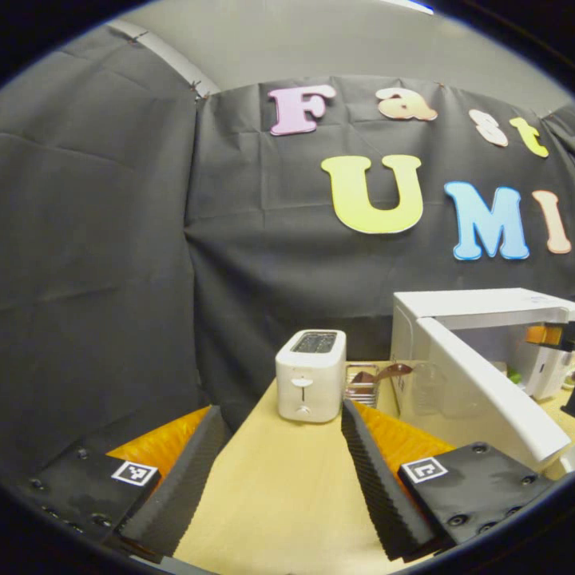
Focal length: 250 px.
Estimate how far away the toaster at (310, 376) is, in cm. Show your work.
Physical size: about 14.0 cm
Edge pixels: (275, 376), (346, 376)
Apparent size = 346 - 275 = 71 px
Distance from the camera = focal length * physical size / apparent size = 250 * 14.0 / 71 = 49.3 cm
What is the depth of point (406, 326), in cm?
48.7
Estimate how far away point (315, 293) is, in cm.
79.6
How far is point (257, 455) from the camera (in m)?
0.368
